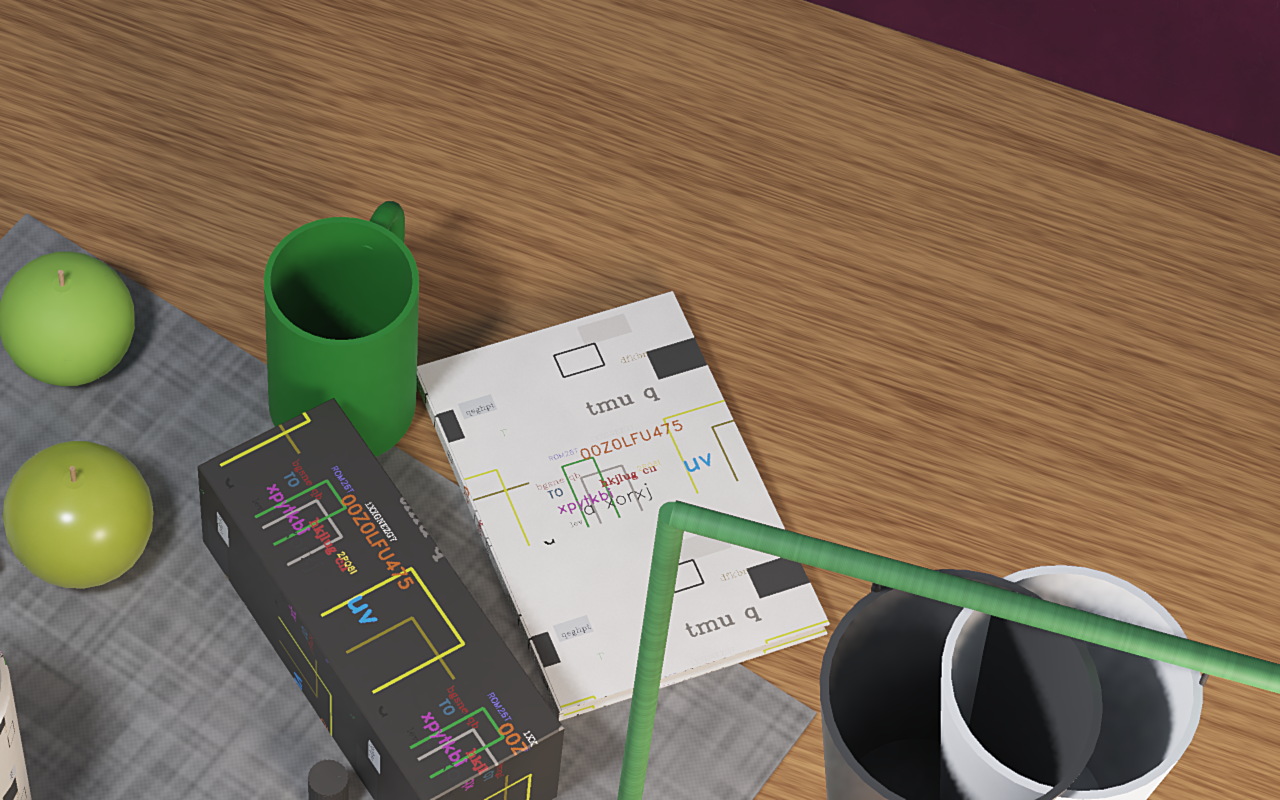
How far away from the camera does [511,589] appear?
165.1cm

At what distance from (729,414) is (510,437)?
0.106 meters

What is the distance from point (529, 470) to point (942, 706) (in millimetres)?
542

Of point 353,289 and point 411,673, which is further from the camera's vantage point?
point 353,289

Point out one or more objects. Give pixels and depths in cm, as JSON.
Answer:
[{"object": "mug", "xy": [345, 302], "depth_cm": 169.6}, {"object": "book", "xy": [593, 489], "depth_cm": 168.2}]

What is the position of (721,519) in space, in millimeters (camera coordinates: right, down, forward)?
(26, 39, 1159)

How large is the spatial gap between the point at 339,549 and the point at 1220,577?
0.423m

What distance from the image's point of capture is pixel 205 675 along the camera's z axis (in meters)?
1.628

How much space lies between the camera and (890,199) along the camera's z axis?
1.798 metres

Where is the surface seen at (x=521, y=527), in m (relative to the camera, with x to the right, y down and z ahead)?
(-0.055, 0.059, 1.669)

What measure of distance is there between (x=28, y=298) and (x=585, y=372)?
10.46 inches

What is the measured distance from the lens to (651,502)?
168.0cm

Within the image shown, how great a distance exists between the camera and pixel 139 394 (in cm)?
170.5

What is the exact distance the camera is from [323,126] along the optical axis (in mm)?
1798

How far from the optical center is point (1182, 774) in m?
1.638

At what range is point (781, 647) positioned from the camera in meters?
1.655

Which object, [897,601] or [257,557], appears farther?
[257,557]
